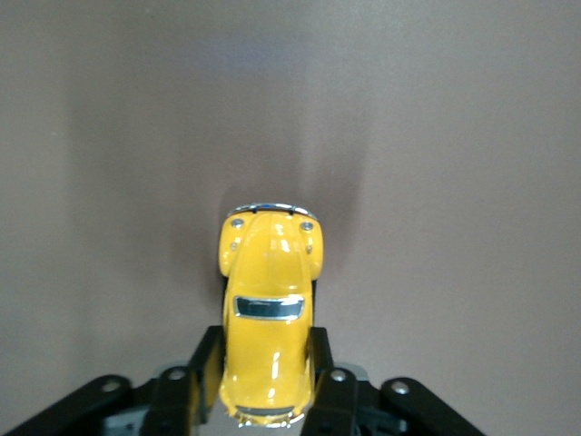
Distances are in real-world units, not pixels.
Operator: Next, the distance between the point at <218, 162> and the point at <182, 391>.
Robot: 9.7cm
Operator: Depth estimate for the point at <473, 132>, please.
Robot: 16.8cm
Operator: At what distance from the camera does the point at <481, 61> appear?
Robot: 16.3cm
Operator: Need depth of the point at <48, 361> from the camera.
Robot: 17.3cm
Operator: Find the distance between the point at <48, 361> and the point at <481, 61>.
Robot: 25.5cm
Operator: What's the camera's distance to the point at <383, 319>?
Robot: 18.1cm
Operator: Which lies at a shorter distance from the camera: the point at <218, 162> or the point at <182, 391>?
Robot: the point at <182, 391>
